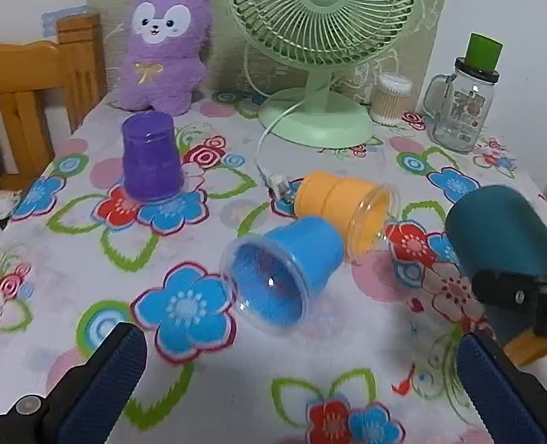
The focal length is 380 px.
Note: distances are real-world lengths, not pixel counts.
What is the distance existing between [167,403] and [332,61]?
1.272ft

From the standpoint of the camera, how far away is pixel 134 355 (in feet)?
0.340

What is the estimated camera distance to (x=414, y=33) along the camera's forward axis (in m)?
0.543

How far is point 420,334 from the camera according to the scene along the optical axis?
0.282 metres

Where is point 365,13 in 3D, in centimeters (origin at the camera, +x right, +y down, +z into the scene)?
(9.5, -22.1, 34.4)

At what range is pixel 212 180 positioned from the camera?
415mm

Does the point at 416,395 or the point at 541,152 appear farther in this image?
the point at 541,152

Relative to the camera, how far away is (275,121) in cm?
49.9

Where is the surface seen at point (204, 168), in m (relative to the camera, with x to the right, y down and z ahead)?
(-0.082, -0.062, 0.433)

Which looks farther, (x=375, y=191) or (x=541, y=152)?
(x=541, y=152)

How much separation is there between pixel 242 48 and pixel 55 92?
35.4cm

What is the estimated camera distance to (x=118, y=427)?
0.205 m

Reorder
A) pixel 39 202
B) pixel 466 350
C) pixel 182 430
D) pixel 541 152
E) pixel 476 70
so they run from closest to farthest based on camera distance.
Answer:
1. pixel 466 350
2. pixel 182 430
3. pixel 39 202
4. pixel 476 70
5. pixel 541 152

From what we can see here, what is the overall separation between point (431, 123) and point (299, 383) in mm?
505

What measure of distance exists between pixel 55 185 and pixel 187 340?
0.847ft

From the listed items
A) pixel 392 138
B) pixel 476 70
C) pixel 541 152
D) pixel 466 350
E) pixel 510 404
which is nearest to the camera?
pixel 510 404

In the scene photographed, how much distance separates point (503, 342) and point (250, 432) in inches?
6.46

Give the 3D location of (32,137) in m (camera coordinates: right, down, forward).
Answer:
(-0.469, -0.160, 0.603)

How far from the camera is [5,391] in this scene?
20.4 cm

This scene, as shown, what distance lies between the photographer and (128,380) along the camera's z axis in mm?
98

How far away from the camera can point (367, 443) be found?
0.698 feet

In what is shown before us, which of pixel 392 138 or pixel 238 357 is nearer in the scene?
pixel 238 357

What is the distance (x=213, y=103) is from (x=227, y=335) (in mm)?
408
